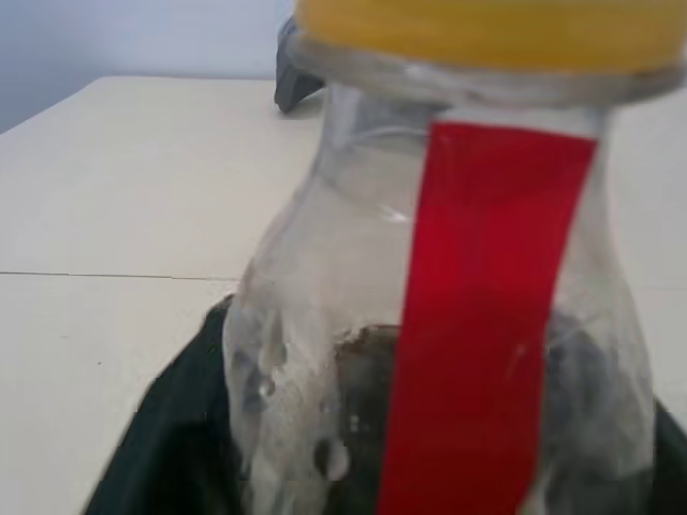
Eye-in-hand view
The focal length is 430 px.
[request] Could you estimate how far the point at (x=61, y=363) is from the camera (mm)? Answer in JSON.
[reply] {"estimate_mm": 172}
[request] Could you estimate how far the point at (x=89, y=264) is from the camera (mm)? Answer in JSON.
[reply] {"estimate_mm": 223}
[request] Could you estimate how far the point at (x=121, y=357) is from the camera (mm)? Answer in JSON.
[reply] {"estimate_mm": 175}
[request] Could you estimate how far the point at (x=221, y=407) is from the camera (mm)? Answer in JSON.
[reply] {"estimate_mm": 63}
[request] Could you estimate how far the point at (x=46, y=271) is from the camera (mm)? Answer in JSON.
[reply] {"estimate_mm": 218}
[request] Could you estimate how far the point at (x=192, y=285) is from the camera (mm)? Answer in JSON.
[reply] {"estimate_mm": 212}
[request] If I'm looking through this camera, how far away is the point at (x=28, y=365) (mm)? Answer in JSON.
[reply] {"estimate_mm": 170}
